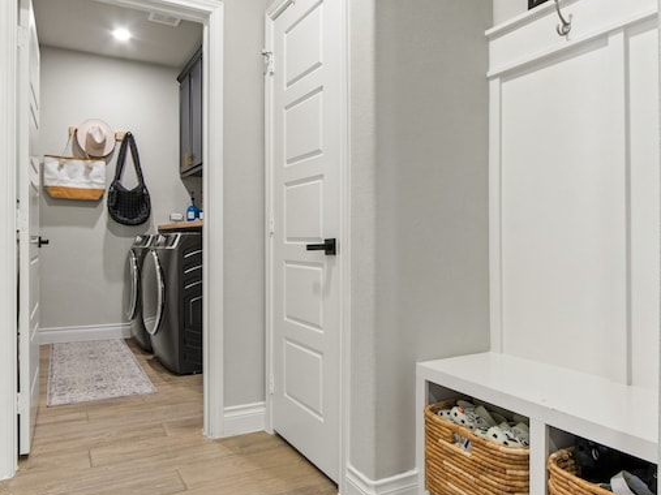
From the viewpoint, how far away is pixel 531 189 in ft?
5.61

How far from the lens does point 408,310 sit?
168 cm

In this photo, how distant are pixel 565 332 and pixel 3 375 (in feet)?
6.72

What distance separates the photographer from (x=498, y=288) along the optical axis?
6.07ft

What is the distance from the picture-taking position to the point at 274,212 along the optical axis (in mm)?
2301

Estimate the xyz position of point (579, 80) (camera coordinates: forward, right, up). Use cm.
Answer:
(154, 77, 52)

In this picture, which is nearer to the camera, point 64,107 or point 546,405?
point 546,405

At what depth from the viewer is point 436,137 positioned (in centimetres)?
174

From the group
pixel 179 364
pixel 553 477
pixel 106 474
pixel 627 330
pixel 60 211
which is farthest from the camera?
pixel 60 211

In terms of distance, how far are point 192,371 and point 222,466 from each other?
1.44 meters

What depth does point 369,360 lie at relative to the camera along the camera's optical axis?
5.35 ft

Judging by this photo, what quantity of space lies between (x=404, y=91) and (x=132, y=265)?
3.25 metres

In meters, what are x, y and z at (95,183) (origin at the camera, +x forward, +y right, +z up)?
(4.26, -2.11, 0.58)

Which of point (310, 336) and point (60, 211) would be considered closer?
point (310, 336)

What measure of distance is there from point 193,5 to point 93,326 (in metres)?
3.18

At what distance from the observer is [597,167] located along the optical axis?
1.50 metres

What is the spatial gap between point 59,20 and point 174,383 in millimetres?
2838

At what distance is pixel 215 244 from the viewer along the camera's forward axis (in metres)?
2.27

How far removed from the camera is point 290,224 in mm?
2170

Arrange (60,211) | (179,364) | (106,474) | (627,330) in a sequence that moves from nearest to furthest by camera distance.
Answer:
(627,330), (106,474), (179,364), (60,211)

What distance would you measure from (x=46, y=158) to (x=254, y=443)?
3213 mm

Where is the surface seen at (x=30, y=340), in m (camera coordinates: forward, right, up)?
(2.12, -1.34, -0.42)

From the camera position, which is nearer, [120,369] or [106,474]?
[106,474]
